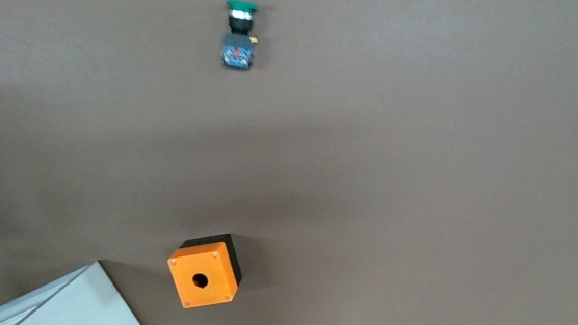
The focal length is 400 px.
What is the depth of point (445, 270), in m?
0.604
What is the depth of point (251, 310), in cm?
63.2
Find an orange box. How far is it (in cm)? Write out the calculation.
Location: (207, 270)
Edges: (196, 239), (215, 305)
Apparent span = sqrt((215 - 196)**2 + (305 - 239)**2) = 69 px
True span ~ 9.7 cm
Depth = focal length * true span / apparent span = 400 * 9.7 / 69 = 56.2 cm
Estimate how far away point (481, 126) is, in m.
0.541
